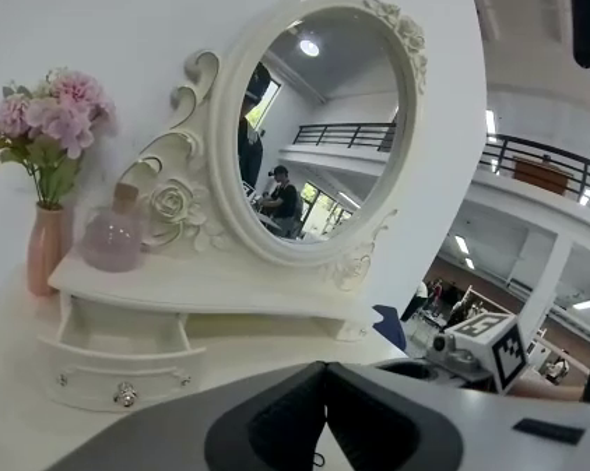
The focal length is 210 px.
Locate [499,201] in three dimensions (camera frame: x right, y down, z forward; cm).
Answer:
(264.6, -53.0, 205.2)

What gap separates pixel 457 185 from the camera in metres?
0.92

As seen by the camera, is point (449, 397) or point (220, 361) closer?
point (449, 397)

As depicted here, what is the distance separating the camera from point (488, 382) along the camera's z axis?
11.8cm

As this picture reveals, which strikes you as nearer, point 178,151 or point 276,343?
point 178,151

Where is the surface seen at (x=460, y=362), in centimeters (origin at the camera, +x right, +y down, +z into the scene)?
(16.9, 12.8, 15.4)

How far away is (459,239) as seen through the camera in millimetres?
3675

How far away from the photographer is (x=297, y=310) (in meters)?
0.39

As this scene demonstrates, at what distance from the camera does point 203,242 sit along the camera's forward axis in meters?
0.37

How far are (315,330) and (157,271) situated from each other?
0.41 m

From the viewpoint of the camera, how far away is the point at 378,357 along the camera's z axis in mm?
515

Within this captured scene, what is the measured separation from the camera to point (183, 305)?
0.827ft

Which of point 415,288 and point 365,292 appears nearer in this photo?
point 365,292

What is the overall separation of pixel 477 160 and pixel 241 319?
1.53 metres

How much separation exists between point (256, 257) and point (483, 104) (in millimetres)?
1454

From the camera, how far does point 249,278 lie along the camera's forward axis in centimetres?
43.6

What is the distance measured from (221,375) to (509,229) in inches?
168.42
